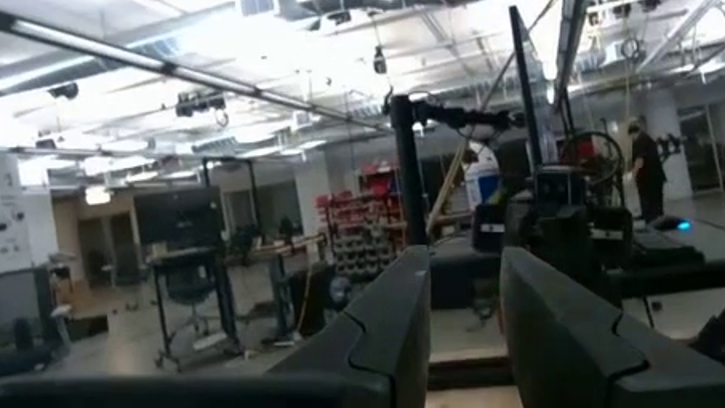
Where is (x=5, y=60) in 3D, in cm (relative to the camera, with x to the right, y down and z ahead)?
(-269.5, -110.2, 417.4)

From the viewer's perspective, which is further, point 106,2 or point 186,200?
point 186,200

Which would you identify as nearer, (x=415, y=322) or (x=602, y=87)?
(x=415, y=322)

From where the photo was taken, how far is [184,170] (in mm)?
4892

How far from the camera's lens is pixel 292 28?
4.129 m

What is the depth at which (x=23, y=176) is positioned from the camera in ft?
14.984

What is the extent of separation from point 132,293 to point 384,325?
16.513 feet

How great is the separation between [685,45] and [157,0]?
13.320 feet

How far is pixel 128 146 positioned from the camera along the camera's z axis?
4.901 metres

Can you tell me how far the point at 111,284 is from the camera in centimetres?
463.7

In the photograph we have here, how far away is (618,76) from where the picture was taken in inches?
157.61

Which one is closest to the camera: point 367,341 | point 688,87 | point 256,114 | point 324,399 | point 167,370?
point 324,399

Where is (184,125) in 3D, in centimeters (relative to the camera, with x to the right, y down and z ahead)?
(-159.9, -72.0, 488.1)

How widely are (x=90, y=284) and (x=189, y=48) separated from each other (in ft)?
6.888

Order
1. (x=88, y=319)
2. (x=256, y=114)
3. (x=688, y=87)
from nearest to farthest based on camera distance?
(x=688, y=87)
(x=88, y=319)
(x=256, y=114)

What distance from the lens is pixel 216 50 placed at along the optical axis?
14.236 feet

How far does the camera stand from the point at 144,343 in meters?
3.925

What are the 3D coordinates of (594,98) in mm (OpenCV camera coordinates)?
(1913, -869, 4048)

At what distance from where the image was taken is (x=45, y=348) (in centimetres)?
366.2

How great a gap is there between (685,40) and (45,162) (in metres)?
5.520

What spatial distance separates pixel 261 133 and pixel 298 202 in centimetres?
71.6

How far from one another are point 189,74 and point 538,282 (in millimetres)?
4665

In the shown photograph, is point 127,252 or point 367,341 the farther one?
point 127,252
